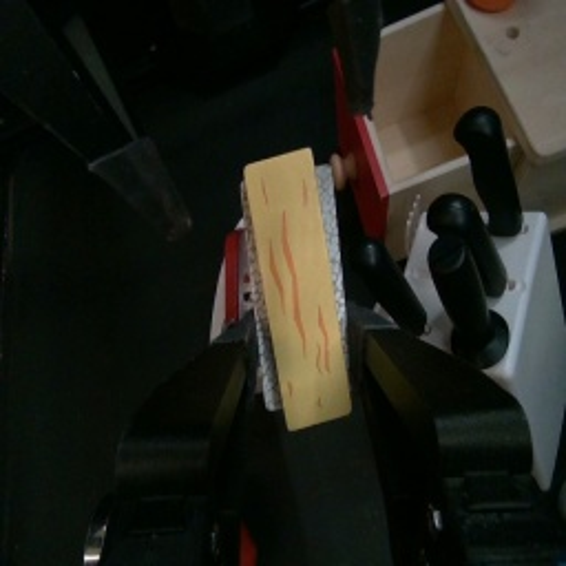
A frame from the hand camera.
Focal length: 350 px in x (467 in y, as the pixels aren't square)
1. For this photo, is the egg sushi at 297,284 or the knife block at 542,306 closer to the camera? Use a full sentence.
Depth-wise, of the egg sushi at 297,284 and the knife block at 542,306, the nearer is the egg sushi.
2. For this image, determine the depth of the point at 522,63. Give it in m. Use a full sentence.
In this image, the depth of the point at 522,63 is roughly 0.215 m.
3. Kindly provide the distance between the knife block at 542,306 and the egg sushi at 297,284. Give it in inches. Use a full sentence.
Taking depth into account, the knife block at 542,306 and the egg sushi at 297,284 are 5.2 in apart.
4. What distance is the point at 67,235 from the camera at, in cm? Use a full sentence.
Along the camera's viewing axis, the point at 67,235 is 35.1 cm out.
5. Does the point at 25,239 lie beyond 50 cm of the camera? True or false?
false
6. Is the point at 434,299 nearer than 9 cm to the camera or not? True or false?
false
